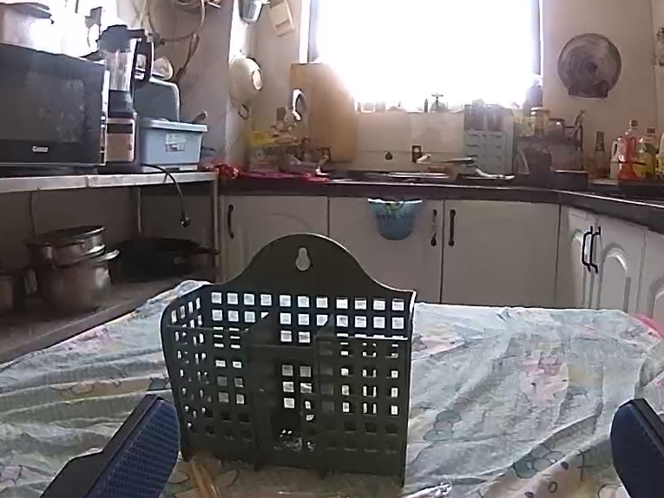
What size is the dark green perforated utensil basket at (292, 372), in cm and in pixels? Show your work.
Actual size: about 17.3 cm
Edge pixels: (280, 466), (293, 235)
Size in pixels = sqrt((293 - 280)^2 + (466 - 235)^2) = 231 px
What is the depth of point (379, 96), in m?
2.419
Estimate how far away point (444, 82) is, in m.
2.384
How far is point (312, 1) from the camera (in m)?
2.390
